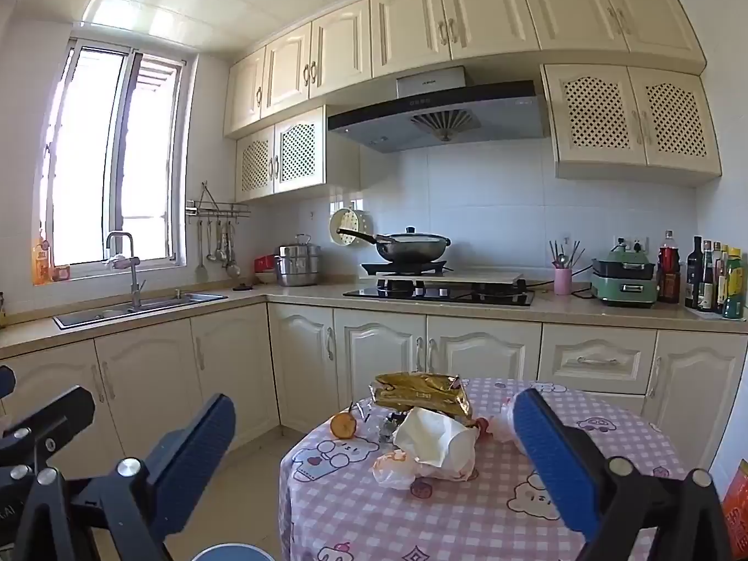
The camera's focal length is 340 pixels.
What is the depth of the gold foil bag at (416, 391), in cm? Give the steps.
Real size ~ 13.5 cm
Edge pixels: (373, 383), (470, 402)
Size in pixels = sqrt((470 - 373)**2 + (402 - 383)**2) = 99 px
Depth = focal length * real size / size in pixels = 340 * 13.5 / 99 = 46.4 cm
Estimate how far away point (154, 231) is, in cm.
171.8
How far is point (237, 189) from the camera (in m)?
2.013
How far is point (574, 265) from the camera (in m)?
1.348
